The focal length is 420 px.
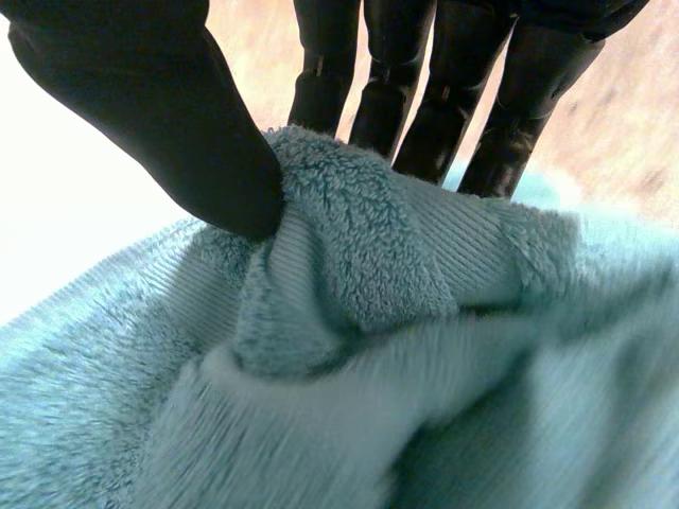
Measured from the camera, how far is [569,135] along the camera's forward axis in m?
0.556

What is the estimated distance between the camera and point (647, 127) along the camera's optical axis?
1.714 feet

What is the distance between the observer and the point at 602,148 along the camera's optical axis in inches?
21.52

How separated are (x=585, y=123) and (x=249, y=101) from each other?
0.515 m

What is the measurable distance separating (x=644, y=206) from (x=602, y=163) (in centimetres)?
7.8

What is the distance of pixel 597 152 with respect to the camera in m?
0.550

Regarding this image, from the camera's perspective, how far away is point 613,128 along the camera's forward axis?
536 mm

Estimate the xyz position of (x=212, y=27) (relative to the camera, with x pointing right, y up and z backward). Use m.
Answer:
(-0.211, 0.384, -0.711)

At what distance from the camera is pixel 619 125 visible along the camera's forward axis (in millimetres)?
533

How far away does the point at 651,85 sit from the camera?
20.04 inches

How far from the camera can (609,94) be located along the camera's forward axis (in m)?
0.528

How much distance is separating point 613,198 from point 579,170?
0.059 m

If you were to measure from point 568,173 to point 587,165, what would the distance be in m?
0.024

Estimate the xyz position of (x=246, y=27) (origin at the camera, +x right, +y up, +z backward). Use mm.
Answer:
(-148, 372, -688)

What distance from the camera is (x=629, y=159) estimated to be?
538 mm

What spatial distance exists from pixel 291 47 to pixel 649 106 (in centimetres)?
50.9

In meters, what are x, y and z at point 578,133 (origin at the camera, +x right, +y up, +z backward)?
(0.323, 0.157, -0.551)
